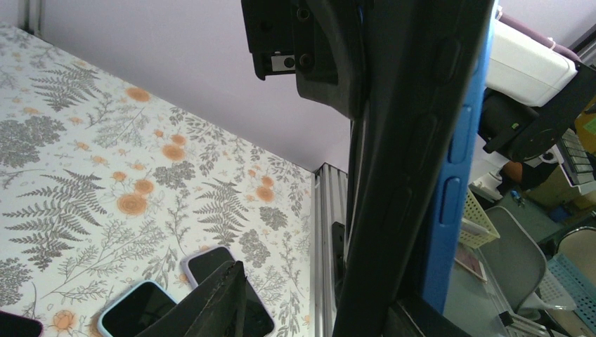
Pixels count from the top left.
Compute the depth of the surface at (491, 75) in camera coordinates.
About 30.8 cm.

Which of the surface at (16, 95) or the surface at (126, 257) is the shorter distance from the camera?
The surface at (126, 257).

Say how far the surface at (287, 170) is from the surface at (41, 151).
About 45.8 cm.

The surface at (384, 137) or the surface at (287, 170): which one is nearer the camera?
The surface at (384, 137).

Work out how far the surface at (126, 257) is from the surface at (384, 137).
About 44.1 cm.

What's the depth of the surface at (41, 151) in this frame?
About 44.2 cm.

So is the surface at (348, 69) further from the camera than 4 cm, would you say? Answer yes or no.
Yes.

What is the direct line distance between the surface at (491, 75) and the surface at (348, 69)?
About 29.4 cm.

